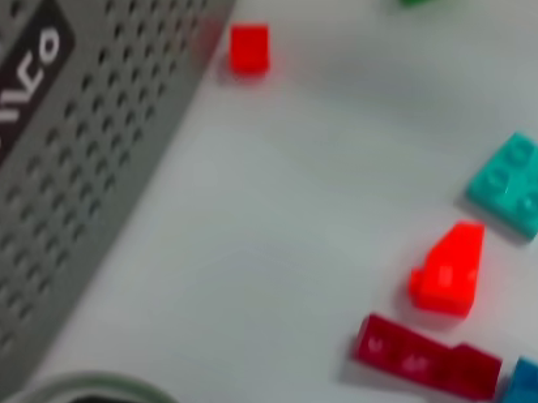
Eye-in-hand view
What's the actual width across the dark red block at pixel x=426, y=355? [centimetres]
1.6 cm

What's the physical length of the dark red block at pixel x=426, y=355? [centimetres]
4.9 cm

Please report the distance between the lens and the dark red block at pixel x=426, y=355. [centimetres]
27.2 cm

